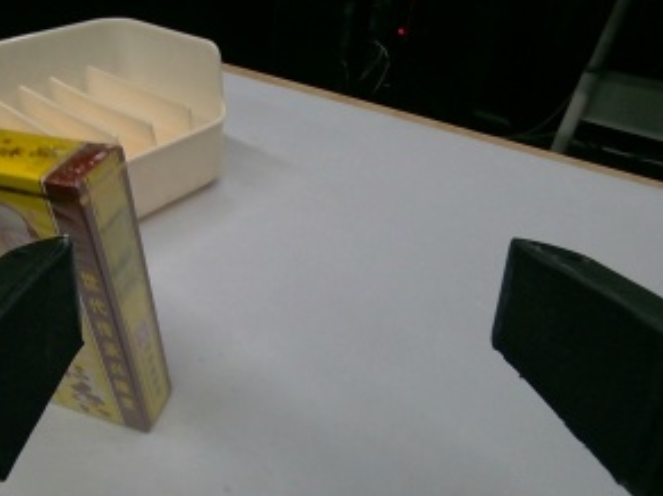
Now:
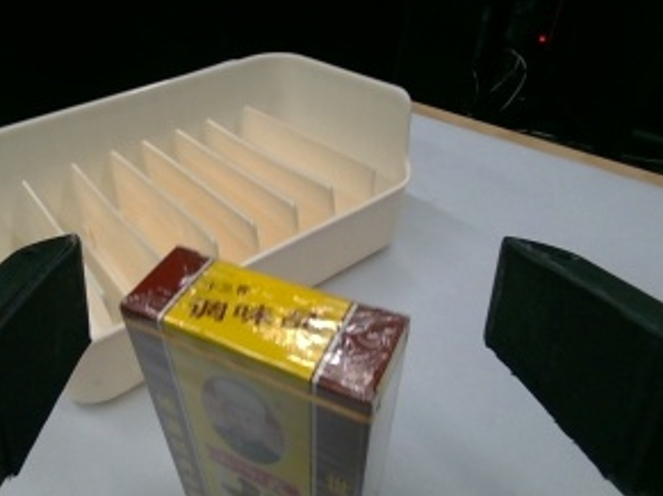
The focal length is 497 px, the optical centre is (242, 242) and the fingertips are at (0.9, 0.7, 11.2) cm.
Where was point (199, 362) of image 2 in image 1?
out of view
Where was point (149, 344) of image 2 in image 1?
out of view
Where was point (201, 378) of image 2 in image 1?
out of view
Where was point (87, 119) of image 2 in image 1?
out of view
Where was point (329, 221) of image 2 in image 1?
[148, 151]
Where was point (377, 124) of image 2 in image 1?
[194, 72]
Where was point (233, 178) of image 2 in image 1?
[69, 122]
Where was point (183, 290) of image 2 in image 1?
out of view
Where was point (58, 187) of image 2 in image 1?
out of view
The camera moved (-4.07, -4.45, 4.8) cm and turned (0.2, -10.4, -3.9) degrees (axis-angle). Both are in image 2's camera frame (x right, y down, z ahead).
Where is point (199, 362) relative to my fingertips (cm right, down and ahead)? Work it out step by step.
Match in image 1: out of view, so can't triangulate
Depth by eye ≈ 10.8 cm
Right of the camera = (x - centre x) × depth / focal length = (199 - 242) × 10.8 / 497 = -0.9 cm
Down from the camera = (y - centre y) × depth / focal length = (362 - 242) × 10.8 / 497 = 2.6 cm
Offset = (right, down, depth) - fingertips = (-0.9, 2.6, 10.8) - (0.9, 0.7, 11.2) = (-1.8, 1.9, -0.4) cm
Between the fingers? maybe
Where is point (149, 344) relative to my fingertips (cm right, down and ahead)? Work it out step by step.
Match in image 1: out of view, so can't triangulate
Depth by eye ≈ 11.5 cm
Right of the camera = (x - centre x) × depth / focal length = (149 - 242) × 11.5 / 497 = -2.2 cm
Down from the camera = (y - centre y) × depth / focal length = (344 - 242) × 11.5 / 497 = 2.4 cm
Offset = (right, down, depth) - fingertips = (-2.2, 2.4, 11.5) - (0.9, 0.7, 11.2) = (-3.1, 1.7, 0.3) cm
Between the fingers? maybe
